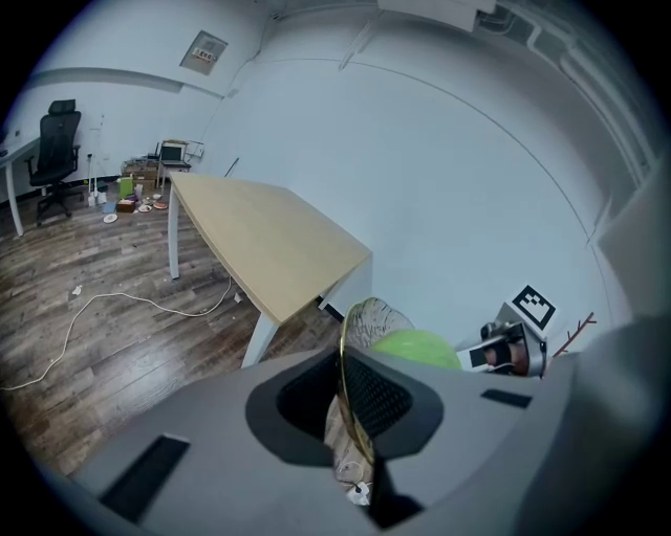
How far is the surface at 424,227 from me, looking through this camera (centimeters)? Estimated at 102.6 cm.
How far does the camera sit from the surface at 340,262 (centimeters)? About 75.8 cm from the camera.
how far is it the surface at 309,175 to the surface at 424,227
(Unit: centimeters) I'd say 103.8 cm.
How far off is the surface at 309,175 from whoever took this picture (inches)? That's 49.9 in.
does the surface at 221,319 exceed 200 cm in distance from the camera no
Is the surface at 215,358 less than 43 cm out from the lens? no
